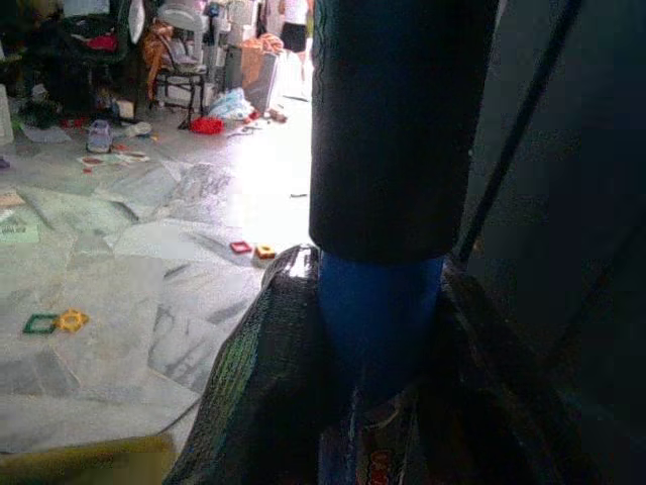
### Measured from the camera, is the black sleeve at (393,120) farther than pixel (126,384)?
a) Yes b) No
b) No

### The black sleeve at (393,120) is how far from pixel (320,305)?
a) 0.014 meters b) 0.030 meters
b) 0.030 meters

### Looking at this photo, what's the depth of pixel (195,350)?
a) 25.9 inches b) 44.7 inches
b) 44.7 inches

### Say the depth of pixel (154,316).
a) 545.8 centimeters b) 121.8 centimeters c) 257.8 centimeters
b) 121.8 centimeters

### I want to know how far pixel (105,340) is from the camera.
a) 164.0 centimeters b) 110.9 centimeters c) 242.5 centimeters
b) 110.9 centimeters

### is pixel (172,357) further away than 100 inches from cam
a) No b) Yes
a) No

